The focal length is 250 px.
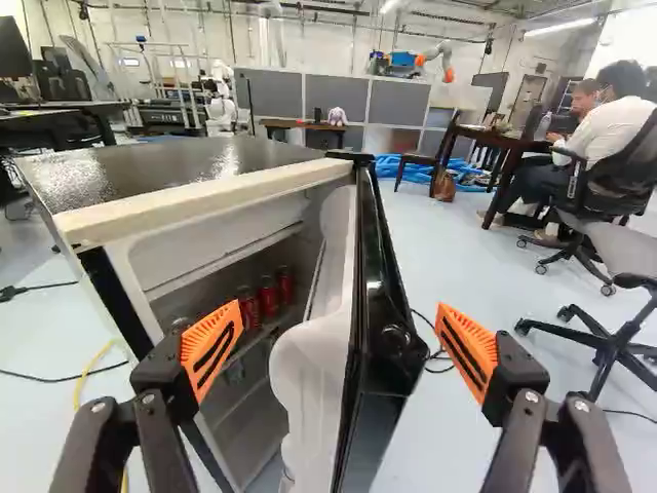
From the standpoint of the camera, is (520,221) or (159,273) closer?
(159,273)

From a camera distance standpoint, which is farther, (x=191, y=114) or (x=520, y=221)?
(x=191, y=114)

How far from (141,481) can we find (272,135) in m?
3.138

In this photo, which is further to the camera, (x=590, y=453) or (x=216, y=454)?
(x=216, y=454)

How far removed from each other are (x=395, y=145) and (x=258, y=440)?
12.567ft

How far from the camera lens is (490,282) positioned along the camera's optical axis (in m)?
1.572

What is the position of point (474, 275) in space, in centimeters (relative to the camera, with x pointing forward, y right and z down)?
(163.2, 91.0, 13.2)

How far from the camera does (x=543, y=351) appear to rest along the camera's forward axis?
3.704ft

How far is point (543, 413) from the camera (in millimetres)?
98

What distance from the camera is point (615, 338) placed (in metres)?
0.985

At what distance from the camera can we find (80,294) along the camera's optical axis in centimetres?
121.0

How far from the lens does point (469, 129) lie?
8.171ft

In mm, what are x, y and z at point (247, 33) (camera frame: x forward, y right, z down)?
(5518, -2068, -5103)

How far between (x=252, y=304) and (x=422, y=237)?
1751 millimetres

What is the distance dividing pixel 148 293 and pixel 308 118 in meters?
3.442

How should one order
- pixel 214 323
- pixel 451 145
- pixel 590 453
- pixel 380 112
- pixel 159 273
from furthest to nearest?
1. pixel 380 112
2. pixel 451 145
3. pixel 159 273
4. pixel 214 323
5. pixel 590 453

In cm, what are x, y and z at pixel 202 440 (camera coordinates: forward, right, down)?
(45.3, -25.3, 34.4)

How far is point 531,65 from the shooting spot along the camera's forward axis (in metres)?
6.221

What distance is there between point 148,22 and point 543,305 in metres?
7.717

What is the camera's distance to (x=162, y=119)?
4566 mm

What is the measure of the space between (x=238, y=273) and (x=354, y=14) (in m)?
7.882

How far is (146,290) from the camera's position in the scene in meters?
0.342

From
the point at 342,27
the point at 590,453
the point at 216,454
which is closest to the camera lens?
the point at 590,453
